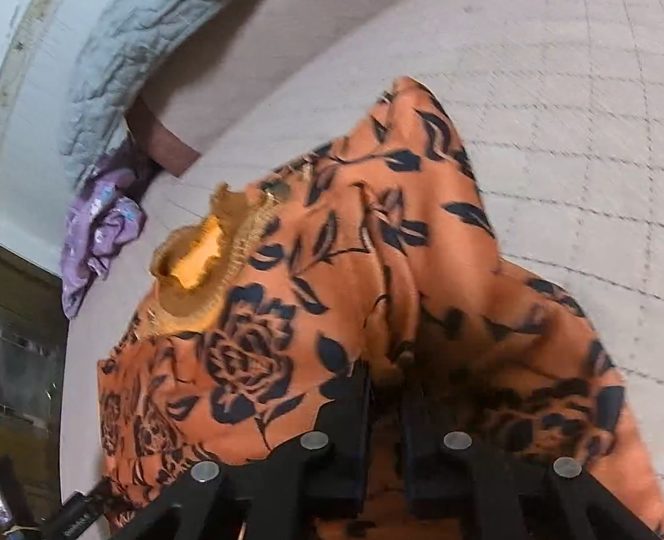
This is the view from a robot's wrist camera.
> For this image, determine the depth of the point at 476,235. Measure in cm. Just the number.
14.0
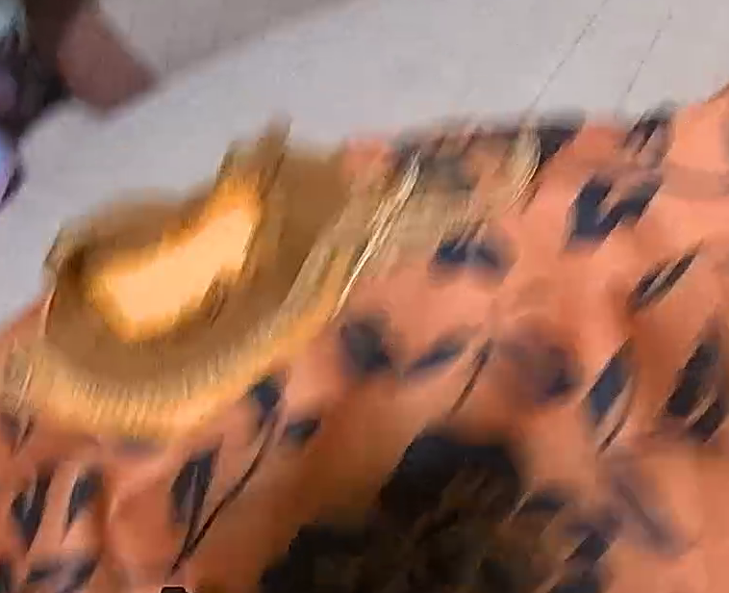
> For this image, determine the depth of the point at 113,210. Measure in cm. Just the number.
26.5
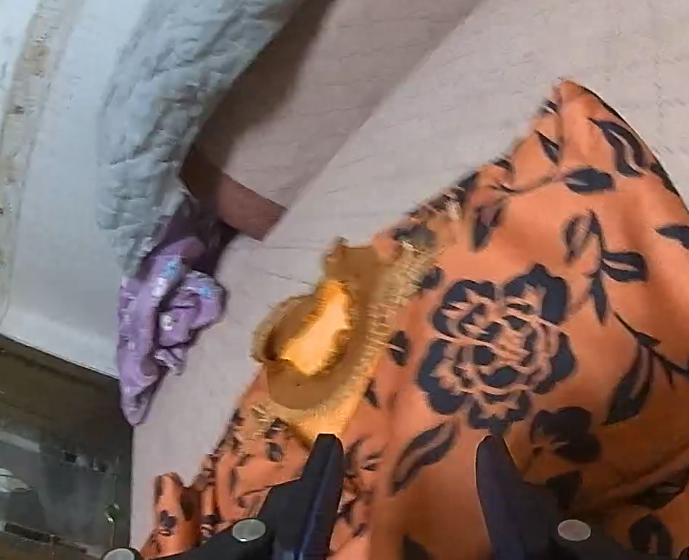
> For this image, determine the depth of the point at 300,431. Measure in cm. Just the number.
31.5
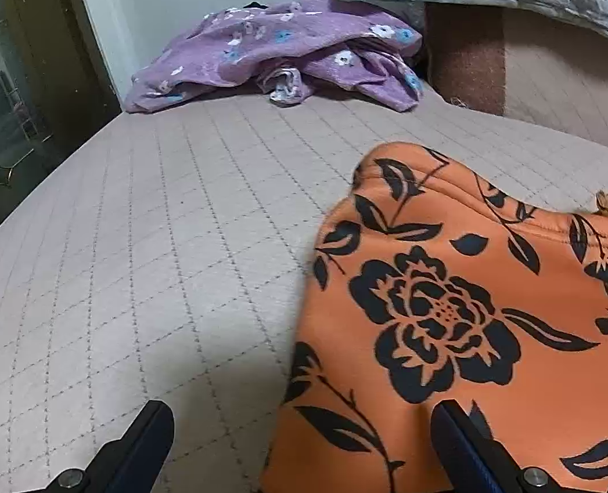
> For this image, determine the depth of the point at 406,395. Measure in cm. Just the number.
12.1
